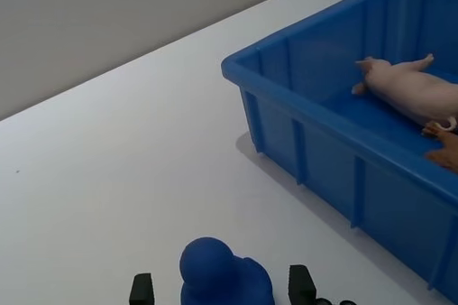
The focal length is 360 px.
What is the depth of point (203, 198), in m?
0.238
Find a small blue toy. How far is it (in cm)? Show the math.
Location: (226, 298)
Opposite edges: (180, 295), (272, 295)
Span in the image = 272 - 180 = 92 px
Real span ≈ 4.0 cm
Depth = focal length * real span / span in the image = 360 * 4.0 / 92 = 15.7 cm
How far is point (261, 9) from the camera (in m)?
0.496
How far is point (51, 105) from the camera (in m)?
0.418
